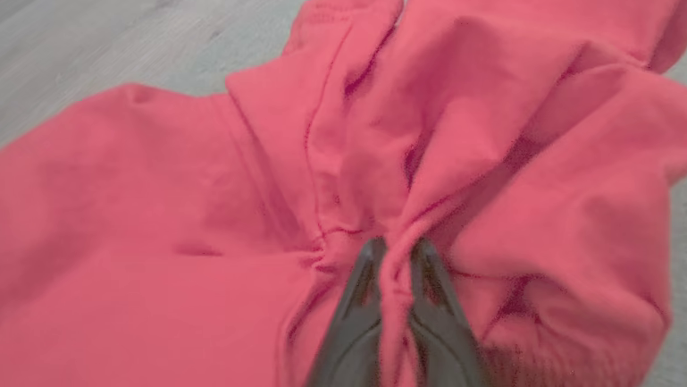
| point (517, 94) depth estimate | 3.9 in |
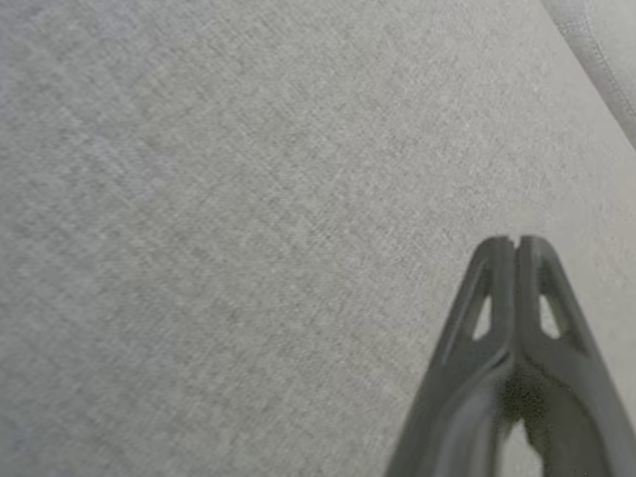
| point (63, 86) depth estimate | 6.2 in |
